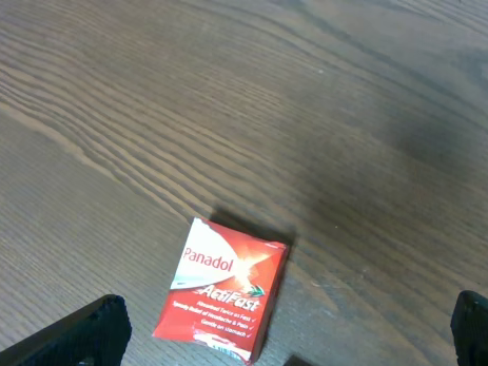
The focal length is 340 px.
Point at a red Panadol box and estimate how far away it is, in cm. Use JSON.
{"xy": [217, 310], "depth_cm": 22.6}
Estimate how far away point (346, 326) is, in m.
0.25
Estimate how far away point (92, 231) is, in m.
0.29
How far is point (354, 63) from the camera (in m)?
0.32
